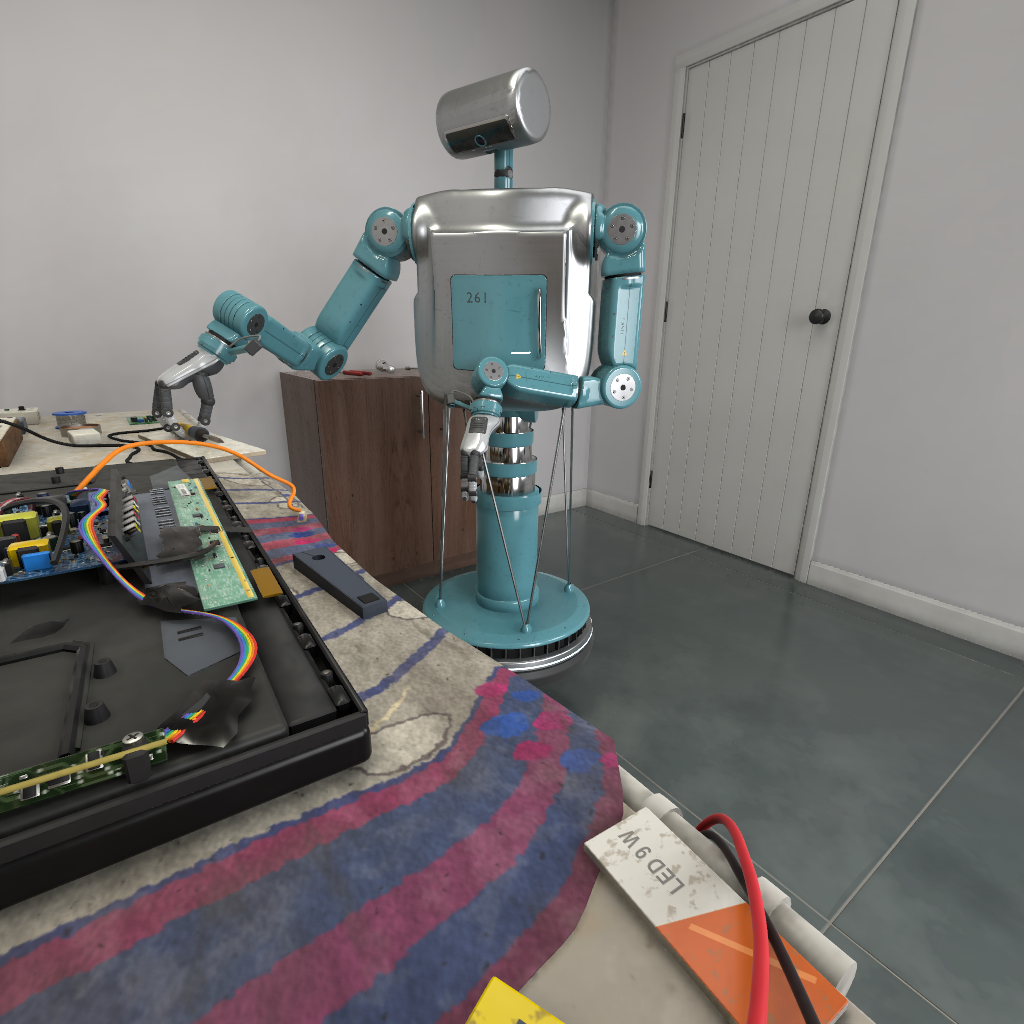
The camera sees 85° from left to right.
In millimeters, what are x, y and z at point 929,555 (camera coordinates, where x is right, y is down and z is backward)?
(1424, 148, -1909)

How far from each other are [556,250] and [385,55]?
158.9 cm

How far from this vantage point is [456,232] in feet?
3.652

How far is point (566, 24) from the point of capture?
2.427 m

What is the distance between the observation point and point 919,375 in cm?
184.4

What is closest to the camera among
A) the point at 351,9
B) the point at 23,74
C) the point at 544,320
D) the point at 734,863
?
the point at 734,863

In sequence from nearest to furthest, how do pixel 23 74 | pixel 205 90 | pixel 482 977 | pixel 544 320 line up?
pixel 482 977
pixel 544 320
pixel 23 74
pixel 205 90

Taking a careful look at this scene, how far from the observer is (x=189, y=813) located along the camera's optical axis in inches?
8.69

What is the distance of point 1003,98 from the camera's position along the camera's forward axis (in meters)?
1.572

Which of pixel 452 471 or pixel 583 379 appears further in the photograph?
pixel 452 471

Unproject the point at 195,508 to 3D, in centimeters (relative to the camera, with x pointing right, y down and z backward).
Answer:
(-29.1, -0.3, -51.4)

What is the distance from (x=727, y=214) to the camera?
7.477 ft

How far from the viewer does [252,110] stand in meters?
1.847

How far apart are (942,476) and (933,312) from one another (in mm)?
527

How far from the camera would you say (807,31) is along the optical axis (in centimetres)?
193.5

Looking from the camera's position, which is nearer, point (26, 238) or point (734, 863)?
point (734, 863)

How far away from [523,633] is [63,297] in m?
1.706

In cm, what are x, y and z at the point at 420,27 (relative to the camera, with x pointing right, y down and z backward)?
(-34.1, -180.5, -208.5)

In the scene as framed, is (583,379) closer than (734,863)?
No

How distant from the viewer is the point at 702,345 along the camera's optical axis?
8.117ft

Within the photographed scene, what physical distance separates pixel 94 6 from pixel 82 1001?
234.7 centimetres

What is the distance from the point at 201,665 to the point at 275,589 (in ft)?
0.266

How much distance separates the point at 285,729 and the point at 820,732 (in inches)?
60.50
